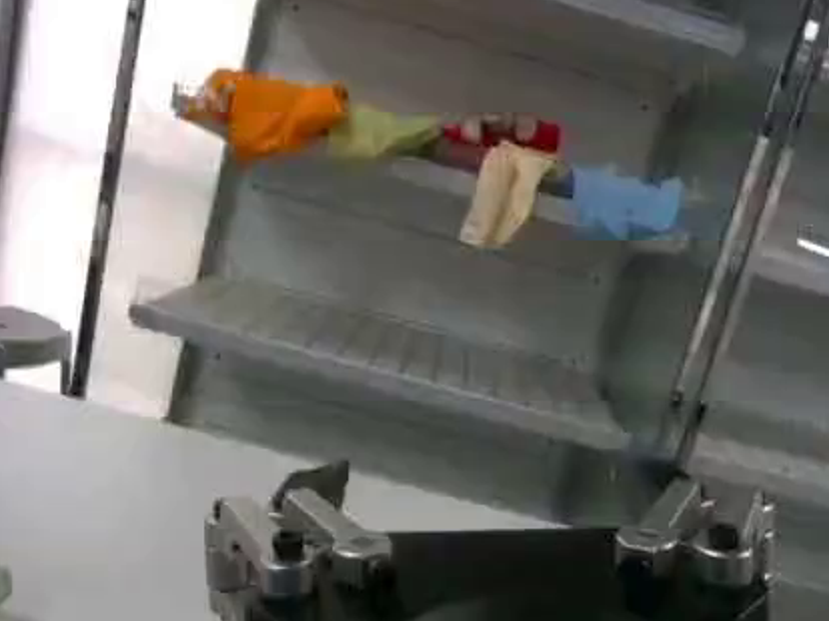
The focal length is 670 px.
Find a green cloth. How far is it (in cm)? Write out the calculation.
Pixel: (377, 135)
Edges: (332, 128), (432, 141)
Size in the image = √((432 − 332)² + (141 − 128)²) = 101 px
Physical size ≈ 16.5 cm
Distance from the camera = focal length × physical size ÷ size in the image = 670 × 16.5 ÷ 101 = 109.5 cm
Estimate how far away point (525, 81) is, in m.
1.404
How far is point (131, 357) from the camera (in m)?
1.421
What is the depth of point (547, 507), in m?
1.555
